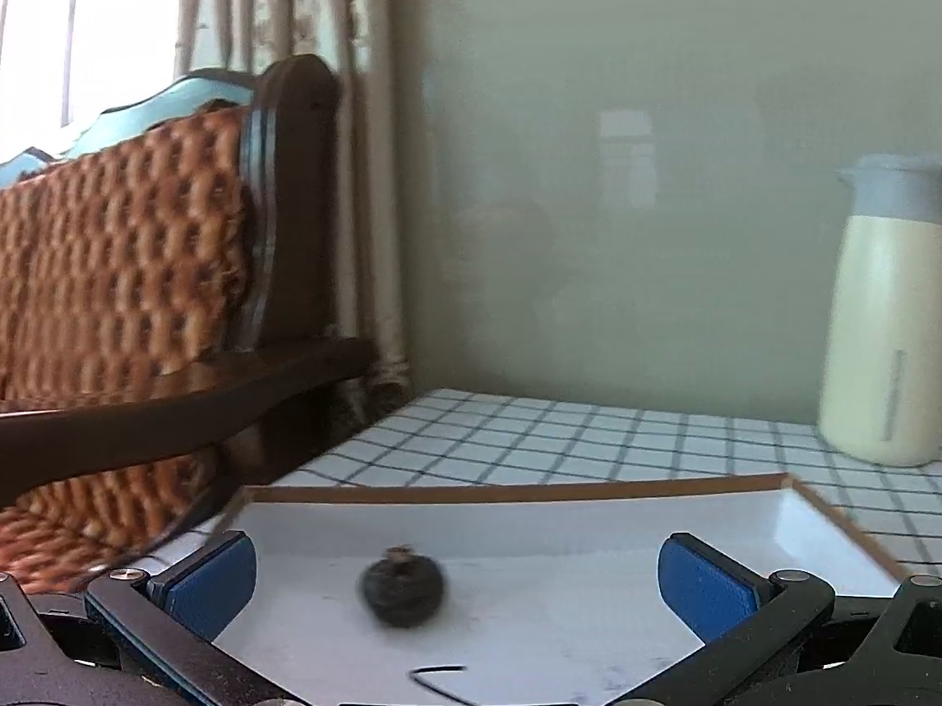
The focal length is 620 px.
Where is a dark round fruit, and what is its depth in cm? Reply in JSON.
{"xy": [401, 588], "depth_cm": 28.2}
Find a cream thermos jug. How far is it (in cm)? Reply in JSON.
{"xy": [886, 314], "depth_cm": 42.8}
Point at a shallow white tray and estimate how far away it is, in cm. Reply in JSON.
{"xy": [822, 521], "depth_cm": 29.9}
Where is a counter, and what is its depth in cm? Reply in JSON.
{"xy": [542, 435], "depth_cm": 56.7}
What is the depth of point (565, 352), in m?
0.692
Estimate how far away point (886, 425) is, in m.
0.439
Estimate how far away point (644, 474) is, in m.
0.472
